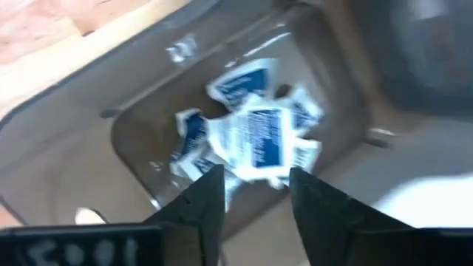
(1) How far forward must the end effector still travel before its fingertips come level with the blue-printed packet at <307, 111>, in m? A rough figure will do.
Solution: 0.08 meters in the pointing direction.
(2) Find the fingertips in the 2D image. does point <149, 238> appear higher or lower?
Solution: In the 2D image, point <149, 238> appears lower than the fingertips.
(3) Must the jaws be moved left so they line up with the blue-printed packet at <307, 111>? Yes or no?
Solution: no
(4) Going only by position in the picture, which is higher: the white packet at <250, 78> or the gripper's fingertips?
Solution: In the picture, the white packet at <250, 78> appears higher than the gripper's fingertips.
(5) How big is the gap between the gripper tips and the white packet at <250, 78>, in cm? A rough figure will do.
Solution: Close to 8 centimeters.
